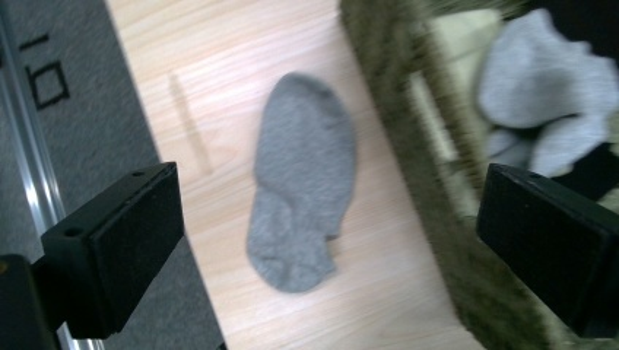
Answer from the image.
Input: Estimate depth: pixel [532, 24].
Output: 18.9 centimetres
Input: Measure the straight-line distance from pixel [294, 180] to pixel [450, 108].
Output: 13.5 centimetres
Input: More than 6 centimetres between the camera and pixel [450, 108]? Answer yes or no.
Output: Yes
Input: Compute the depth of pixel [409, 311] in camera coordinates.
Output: 23.3 centimetres
